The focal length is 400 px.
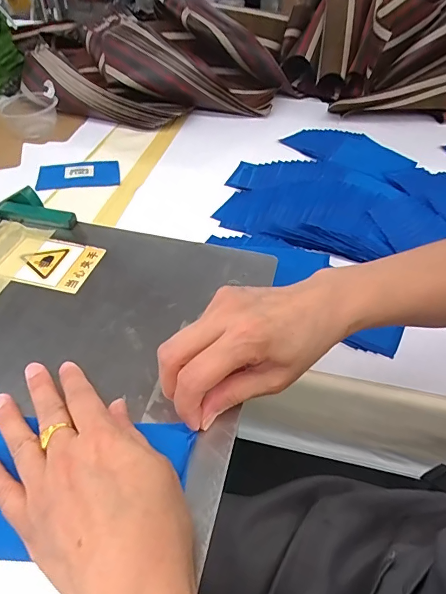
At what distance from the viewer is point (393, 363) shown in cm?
44.6

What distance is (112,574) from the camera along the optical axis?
0.552 feet

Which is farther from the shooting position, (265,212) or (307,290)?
(265,212)

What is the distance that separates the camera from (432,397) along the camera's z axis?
0.414 m

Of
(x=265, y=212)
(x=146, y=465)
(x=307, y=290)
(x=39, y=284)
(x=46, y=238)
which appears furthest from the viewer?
(x=265, y=212)

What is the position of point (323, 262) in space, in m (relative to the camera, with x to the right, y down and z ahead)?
(0.132, -0.046, 0.530)

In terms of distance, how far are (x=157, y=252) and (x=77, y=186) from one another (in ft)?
1.282

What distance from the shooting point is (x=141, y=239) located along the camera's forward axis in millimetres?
395

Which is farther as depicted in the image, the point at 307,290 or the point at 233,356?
the point at 307,290

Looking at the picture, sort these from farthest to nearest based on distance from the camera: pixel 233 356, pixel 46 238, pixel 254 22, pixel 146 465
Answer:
pixel 254 22 → pixel 46 238 → pixel 233 356 → pixel 146 465

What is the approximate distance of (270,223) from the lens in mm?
599

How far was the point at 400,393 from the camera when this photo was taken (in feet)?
1.375

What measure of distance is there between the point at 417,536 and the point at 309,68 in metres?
0.956

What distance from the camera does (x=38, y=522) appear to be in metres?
0.199

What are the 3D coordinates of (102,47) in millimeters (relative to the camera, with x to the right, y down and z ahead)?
(-256, -528, 853)

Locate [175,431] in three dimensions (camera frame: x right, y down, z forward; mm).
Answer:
(-31, 86, 259)

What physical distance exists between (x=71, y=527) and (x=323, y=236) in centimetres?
47.4

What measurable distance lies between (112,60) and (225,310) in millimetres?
816

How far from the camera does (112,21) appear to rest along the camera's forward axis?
86.2 centimetres

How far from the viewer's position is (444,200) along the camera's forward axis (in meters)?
0.620

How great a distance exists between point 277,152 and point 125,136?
315 millimetres

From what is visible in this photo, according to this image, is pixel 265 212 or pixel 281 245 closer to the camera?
pixel 281 245

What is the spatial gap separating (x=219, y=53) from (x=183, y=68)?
0.126 meters
